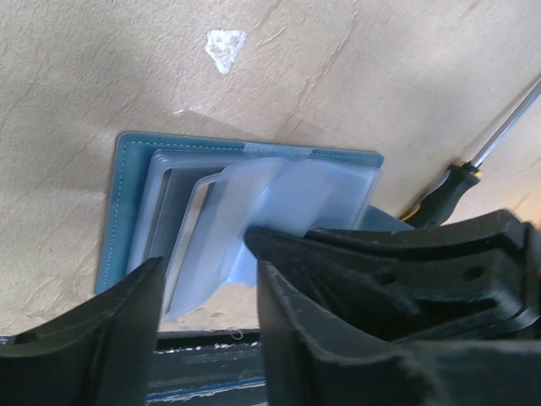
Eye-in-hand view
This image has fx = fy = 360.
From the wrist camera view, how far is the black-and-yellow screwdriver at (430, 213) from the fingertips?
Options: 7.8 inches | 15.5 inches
7.8 inches
